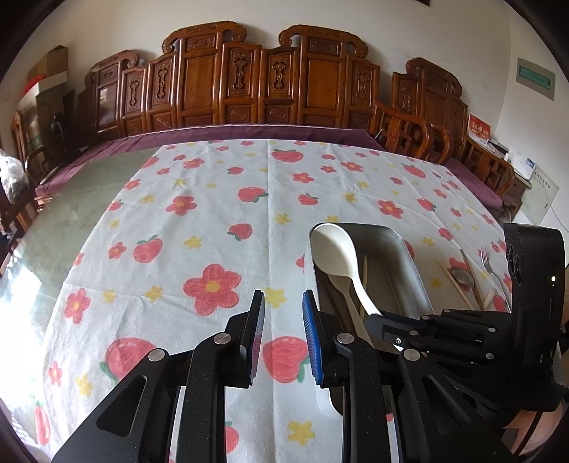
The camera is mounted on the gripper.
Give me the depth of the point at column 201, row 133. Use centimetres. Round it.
Roughly 95 cm.

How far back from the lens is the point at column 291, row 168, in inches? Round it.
Roughly 18 in.

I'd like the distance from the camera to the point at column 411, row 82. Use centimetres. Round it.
Roughly 94 cm.

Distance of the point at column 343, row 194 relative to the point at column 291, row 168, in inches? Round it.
Roughly 5 in.

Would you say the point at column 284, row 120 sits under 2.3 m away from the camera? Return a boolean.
True

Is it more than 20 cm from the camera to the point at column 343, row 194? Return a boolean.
True

